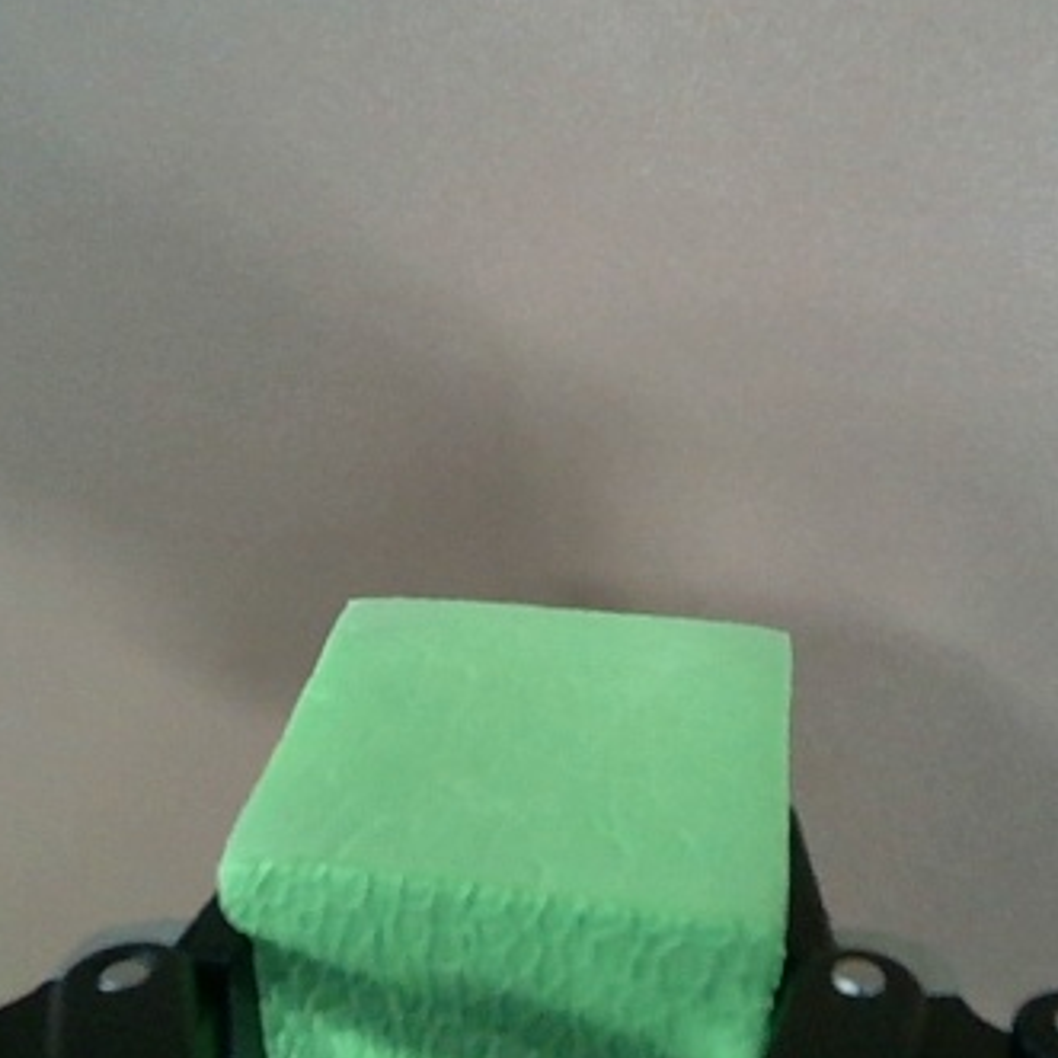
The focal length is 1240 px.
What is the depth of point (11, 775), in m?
0.256
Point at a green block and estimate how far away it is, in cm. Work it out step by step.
Pixel: (509, 855)
Edges: (222, 894), (784, 894)
Apparent span = 784 - 222 = 562 px
True span ≈ 5.4 cm
Depth = focal length * true span / apparent span = 1240 * 5.4 / 562 = 11.9 cm
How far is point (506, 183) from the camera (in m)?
0.210
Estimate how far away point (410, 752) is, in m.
0.133
